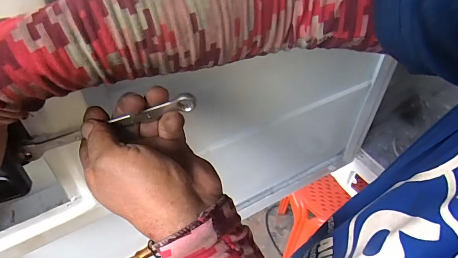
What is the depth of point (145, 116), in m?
0.27
